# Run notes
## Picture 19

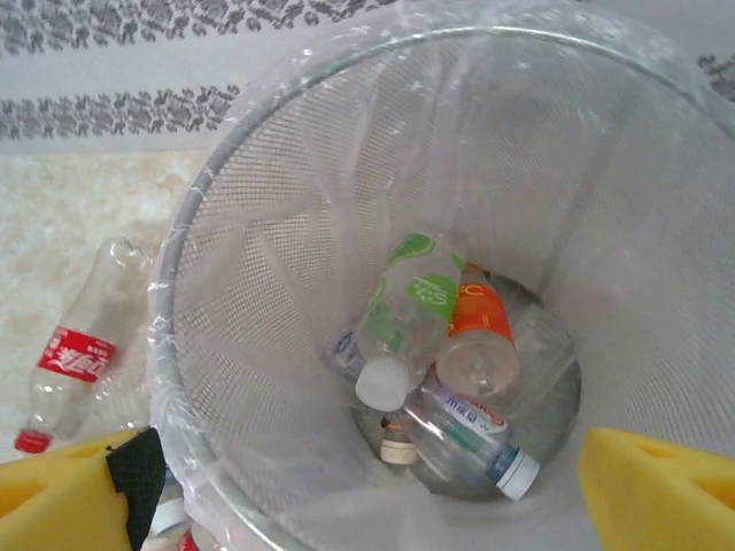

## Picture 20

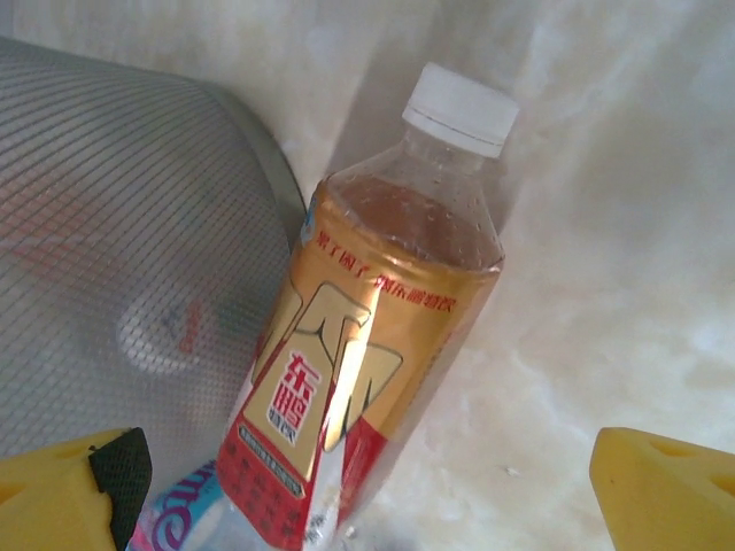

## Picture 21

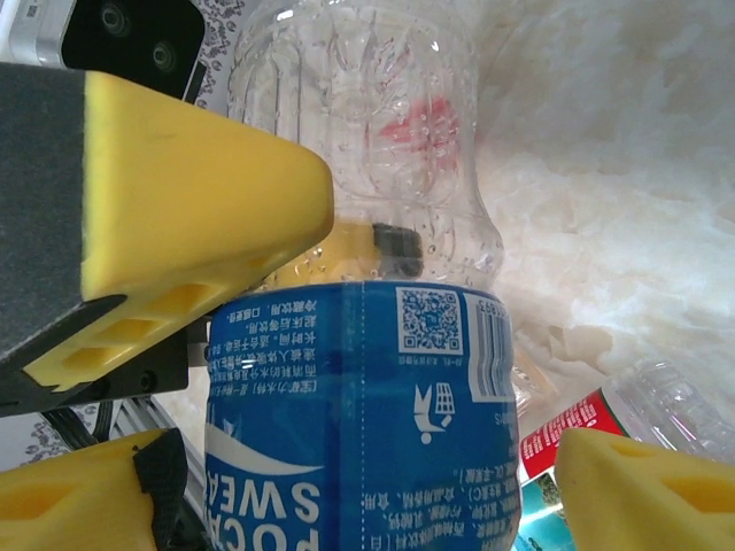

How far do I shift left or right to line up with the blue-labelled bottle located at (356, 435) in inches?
0.1 in to the left.

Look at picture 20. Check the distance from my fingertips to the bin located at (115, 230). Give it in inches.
4.3 in.

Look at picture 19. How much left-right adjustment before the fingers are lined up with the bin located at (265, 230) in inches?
2.4 in to the left.

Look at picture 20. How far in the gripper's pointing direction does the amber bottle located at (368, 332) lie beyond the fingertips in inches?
1.6 in.

